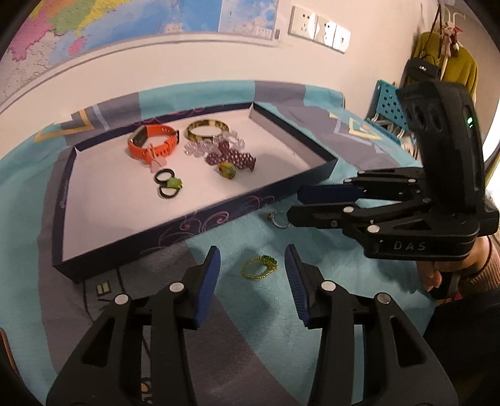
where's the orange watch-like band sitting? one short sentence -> it's in the shallow tray with the dark rim.
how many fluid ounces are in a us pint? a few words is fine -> 16 fluid ounces
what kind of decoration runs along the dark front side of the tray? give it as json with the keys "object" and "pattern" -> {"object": "tray", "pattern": "purple swirls"}
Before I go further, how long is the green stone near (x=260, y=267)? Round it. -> 0.03 m.
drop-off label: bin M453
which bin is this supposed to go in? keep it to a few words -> bin M453
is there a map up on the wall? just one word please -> yes
